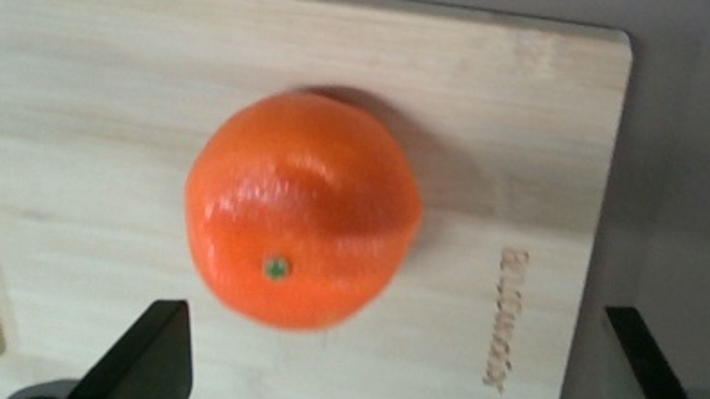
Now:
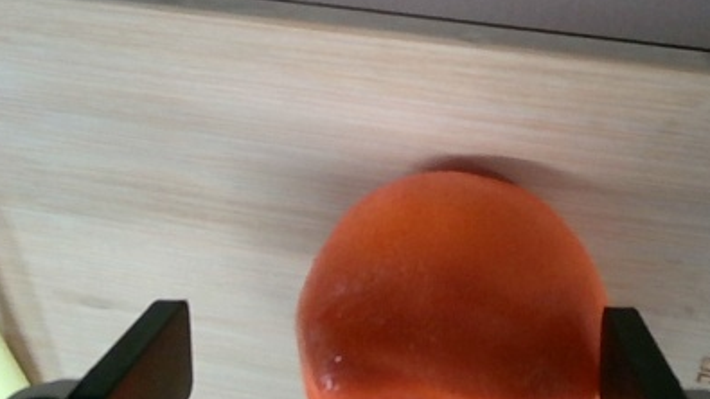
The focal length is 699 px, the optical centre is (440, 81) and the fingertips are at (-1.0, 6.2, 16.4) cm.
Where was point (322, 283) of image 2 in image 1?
[202, 166]
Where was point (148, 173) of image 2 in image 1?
[81, 103]
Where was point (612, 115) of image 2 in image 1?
[423, 55]
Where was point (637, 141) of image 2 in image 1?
[441, 74]
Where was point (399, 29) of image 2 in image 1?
out of view
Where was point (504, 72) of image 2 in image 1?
[345, 22]
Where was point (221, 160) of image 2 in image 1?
[139, 92]
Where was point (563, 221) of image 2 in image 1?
[385, 131]
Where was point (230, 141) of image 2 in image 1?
[146, 76]
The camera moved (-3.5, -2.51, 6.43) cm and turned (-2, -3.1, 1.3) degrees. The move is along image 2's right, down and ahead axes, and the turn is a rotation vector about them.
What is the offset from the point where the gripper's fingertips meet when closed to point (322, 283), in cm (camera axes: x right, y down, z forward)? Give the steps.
In image 1: (202, 166)
Lens distortion: small
Corrected for the turn = (202, 166) rotated by (2, 3.1, -1.3) degrees = (246, 145)
Parallax in y = 145 - 283 = -138 px
Pixels from centre = 145 - 81 = 64 px
Depth = (focal length * move down - pixels from centre * move ahead) / parallax = (699 * (-2.51) - 64 * 6.43) / (-138) = (-1754.49 - 411.52) / (-138) = -2166.01 / (-138) = 15.7 cm
Right of the camera = (x - centre x) * depth / focal length = (322 - 440) * 15.7 / 699 = -2.7 cm
Down from the camera = (y - centre y) * depth / focal length = (283 - 81) * 15.7 / 699 = 4.5 cm
Offset = (right, down, depth) - fingertips = (-2.7, 4.5, 15.7) - (-1.0, 6.2, 16.4) = (-1.7, -1.7, -0.7) cm
Between the fingers? maybe
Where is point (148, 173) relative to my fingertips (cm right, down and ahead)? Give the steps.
In image 1: (81, 103)
Lens distortion: small
Corrected for the turn = (81, 103) rotated by (2, 3.1, -1.3) degrees = (128, 86)
Parallax in y = 86 - 173 = -87 px
Pixels from centre = 86 - 81 = 5 px
Depth = (focal length * move down - pixels from centre * move ahead) / parallax = (699 * (-2.51) - 5 * 6.43) / (-87) = (-1754.49 - 32.15) / (-87) = -1786.64 / (-87) = 20.5 cm
Right of the camera = (x - centre x) * depth / focal length = (148 - 440) * 20.5 / 699 = -8.6 cm
Down from the camera = (y - centre y) * depth / focal length = (173 - 81) * 20.5 / 699 = 2.7 cm
Offset = (right, down, depth) - fingertips = (-8.6, 2.7, 20.5) - (-1.0, 6.2, 16.4) = (-7.6, -3.5, 4.1) cm
Between the fingers? no
